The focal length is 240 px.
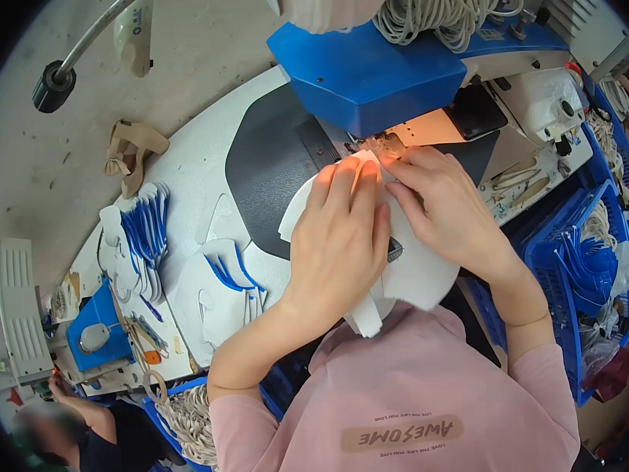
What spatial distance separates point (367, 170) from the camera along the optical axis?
0.211m

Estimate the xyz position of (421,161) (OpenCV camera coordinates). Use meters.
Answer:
(0.088, -0.062, 0.180)

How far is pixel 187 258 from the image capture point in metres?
0.457

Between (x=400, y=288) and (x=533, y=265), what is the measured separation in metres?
0.512

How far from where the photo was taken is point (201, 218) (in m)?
0.466

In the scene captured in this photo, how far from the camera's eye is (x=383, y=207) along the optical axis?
207 millimetres

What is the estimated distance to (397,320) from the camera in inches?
15.37

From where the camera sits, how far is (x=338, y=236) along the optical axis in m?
0.179

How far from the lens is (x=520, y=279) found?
16.8 centimetres

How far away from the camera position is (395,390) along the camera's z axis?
0.209m

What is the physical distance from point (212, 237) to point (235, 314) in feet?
0.527

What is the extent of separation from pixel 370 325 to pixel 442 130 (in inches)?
8.68

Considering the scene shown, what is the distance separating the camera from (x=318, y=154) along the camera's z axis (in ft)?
0.778

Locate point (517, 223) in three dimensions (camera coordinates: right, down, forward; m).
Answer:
(0.763, -0.058, 0.674)

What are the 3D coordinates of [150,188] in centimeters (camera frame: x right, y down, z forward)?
(-39.4, -11.7, 47.5)

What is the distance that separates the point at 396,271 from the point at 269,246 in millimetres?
127
